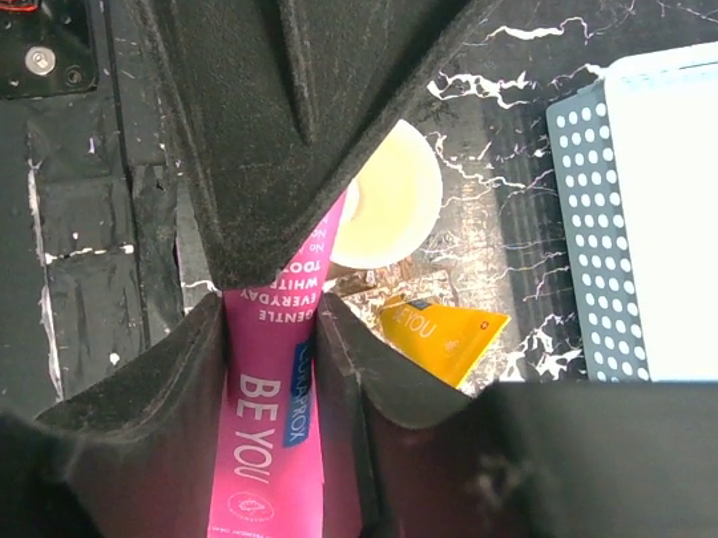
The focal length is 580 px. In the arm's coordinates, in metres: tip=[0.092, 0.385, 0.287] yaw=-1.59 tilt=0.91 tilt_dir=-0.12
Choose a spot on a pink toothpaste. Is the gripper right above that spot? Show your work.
Pink toothpaste: at (266, 501)
Going straight down, the gripper lands at: (270, 298)
Error right in the picture ~ -0.002 m
Error up in the picture ~ -0.052 m
Picture right, in the arm's axes = (cos(yaw), sin(yaw)) = (cos(-1.59), sin(-1.59)) = (-0.019, -1.000)
Picture up, in the arm's axes = (-sin(yaw), cos(yaw)) = (1.000, -0.019)
Move = error right * picture right + error up * picture up = -0.002 * (-0.019, -1.000) + (-0.052) * (1.000, -0.019) = (-0.052, 0.003) m
Target = tip + move = (0.092, 0.385) + (-0.052, 0.003) = (0.040, 0.388) m
Length of the move = sqrt((-0.052)**2 + 0.003**2) = 0.052 m
Lined up (within 0.02 m)? 0.052 >= 0.02, so no
